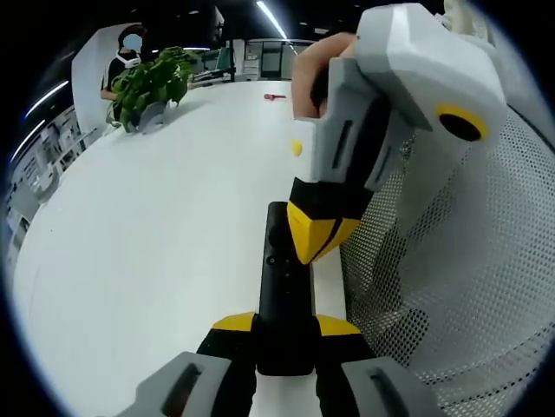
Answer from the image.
Input: Estimate the depth separation of the spot at [270, 216] relative to the spot at [342, 315]. Use cm.
Output: 4.3 centimetres.
Input: Estimate the depth separation of the spot at [324, 279] relative to the spot at [267, 295]. Use cm.
Output: 2.3 centimetres.
Input: Estimate the depth separation of the spot at [238, 276] relative to the spot at [263, 373]. Use cm.
Output: 5.7 centimetres.
Input: What distance separates the spot at [276, 278] from the camera? Use cm.
Output: 13.3 centimetres.
